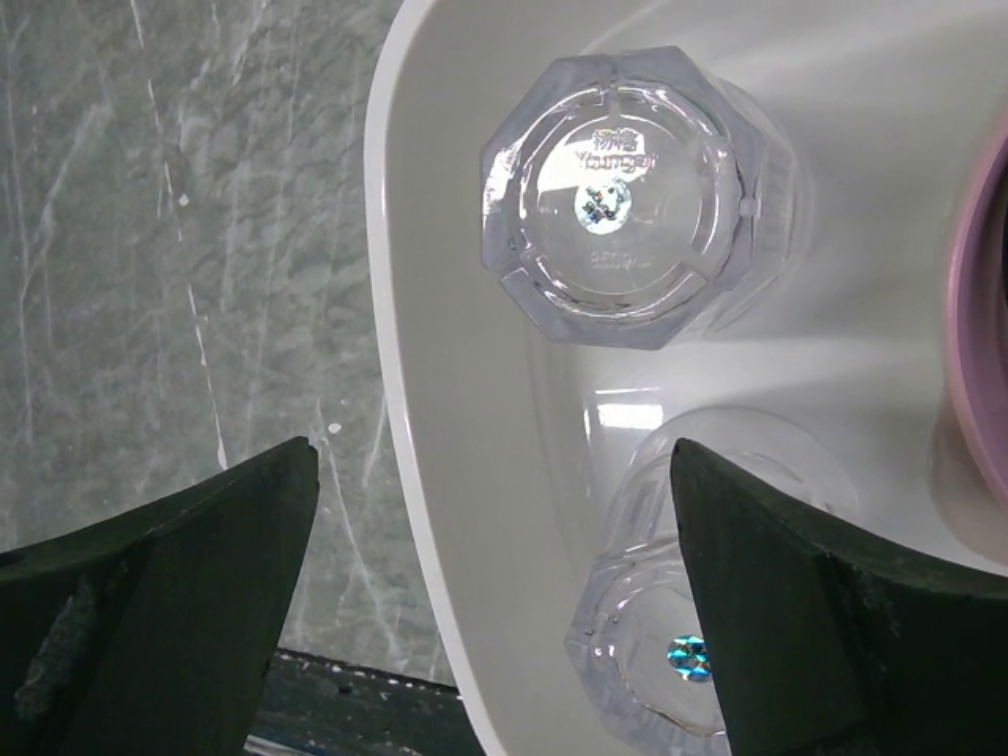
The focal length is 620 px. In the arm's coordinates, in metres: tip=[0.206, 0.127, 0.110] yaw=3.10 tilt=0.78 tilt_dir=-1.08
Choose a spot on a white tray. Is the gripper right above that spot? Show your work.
White tray: pixel (418, 394)
Where the gripper would land: (621, 372)
Error right in the picture ≈ -0.039 m
Error up in the picture ≈ 0.003 m
Picture right, in the arm's axes = (cos(yaw), sin(yaw)) = (cos(3.10), sin(3.10)) = (-0.999, 0.042)
Picture up, in the arm's axes = (-sin(yaw), cos(yaw)) = (-0.042, -0.999)
Move = error right × picture right + error up × picture up = -0.039 × (-0.999, 0.042) + 0.003 × (-0.042, -0.999) = (0.039, -0.005) m
New position = tip + move = (0.206, 0.127) + (0.039, -0.005) = (0.245, 0.122) m
Distance to move = √(0.039² + (-0.005)²) = 0.039 m
Lined up (within 0.02 m)? 0.039 ≥ 0.02, so no
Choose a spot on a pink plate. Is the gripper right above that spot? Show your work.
Pink plate: pixel (977, 347)
Where the gripper would land: (621, 372)
Error right in the picture ≈ 0.104 m
Error up in the picture ≈ 0.023 m
Picture right, in the arm's axes = (cos(yaw), sin(yaw)) = (cos(3.10), sin(3.10)) = (-0.999, 0.042)
Picture up, in the arm's axes = (-sin(yaw), cos(yaw)) = (-0.042, -0.999)
Move = error right × picture right + error up × picture up = 0.104 × (-0.999, 0.042) + 0.023 × (-0.042, -0.999) = (-0.105, -0.019) m
New position = tip + move = (0.206, 0.127) + (-0.105, -0.019) = (0.101, 0.108) m
Distance to move = √((-0.105)² + (-0.019)²) = 0.107 m
Lined up (within 0.02 m)? 0.107 ≥ 0.02, so no
